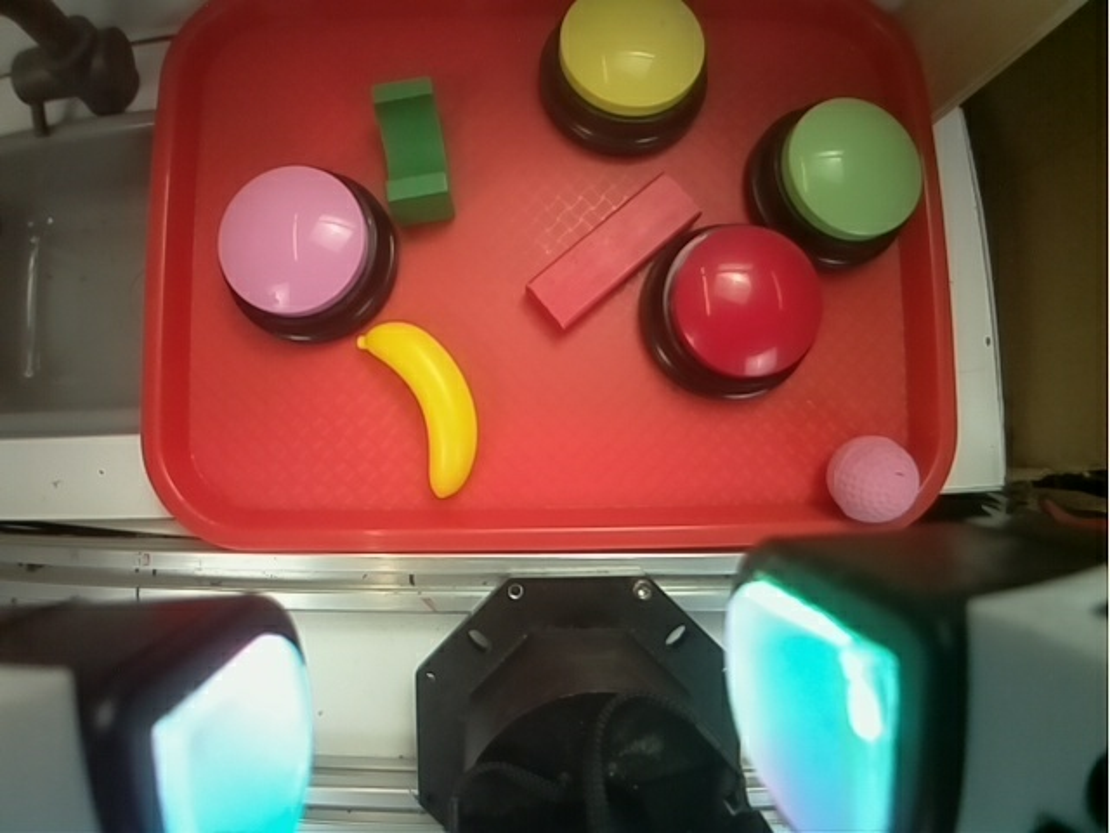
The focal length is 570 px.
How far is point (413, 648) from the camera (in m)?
0.278
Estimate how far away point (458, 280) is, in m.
0.288
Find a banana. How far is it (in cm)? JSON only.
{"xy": [403, 346], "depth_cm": 26.8}
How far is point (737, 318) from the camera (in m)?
0.259
